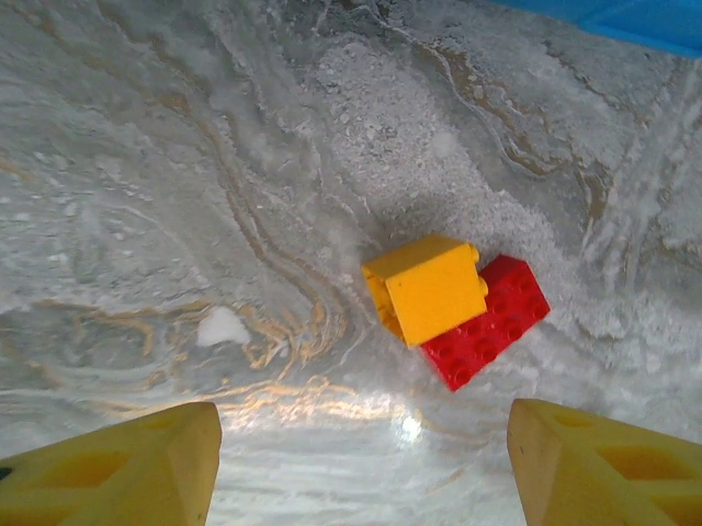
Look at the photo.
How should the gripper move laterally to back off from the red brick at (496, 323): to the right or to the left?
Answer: left
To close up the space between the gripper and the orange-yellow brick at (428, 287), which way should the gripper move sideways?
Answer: right
